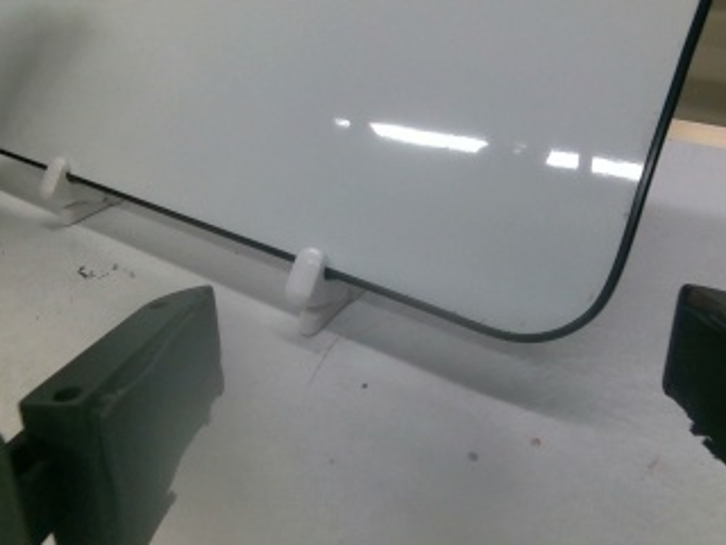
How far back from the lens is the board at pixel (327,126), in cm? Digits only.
19.7
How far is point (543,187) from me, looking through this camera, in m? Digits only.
0.159
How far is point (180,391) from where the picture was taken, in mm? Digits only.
81
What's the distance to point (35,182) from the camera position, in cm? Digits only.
32.3
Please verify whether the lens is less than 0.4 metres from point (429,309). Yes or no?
Yes
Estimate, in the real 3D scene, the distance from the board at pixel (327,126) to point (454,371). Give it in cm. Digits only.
10.8
